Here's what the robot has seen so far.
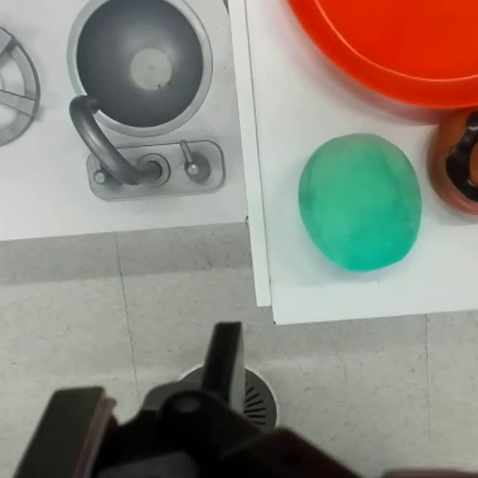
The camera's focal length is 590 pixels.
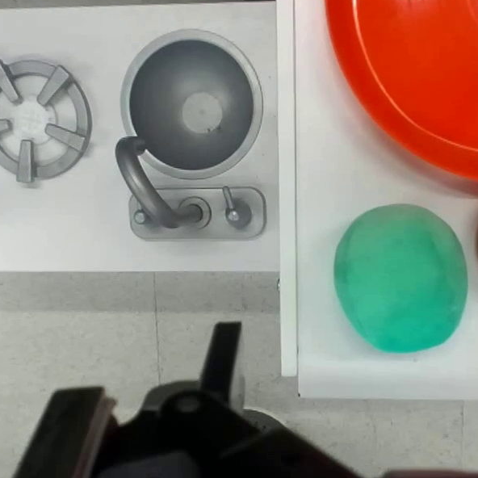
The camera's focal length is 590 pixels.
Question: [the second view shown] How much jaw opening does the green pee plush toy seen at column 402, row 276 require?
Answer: 59mm.

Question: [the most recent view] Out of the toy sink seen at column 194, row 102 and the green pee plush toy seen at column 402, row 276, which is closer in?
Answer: The green pee plush toy.

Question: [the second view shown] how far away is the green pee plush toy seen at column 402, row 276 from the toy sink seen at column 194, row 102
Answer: 519mm.

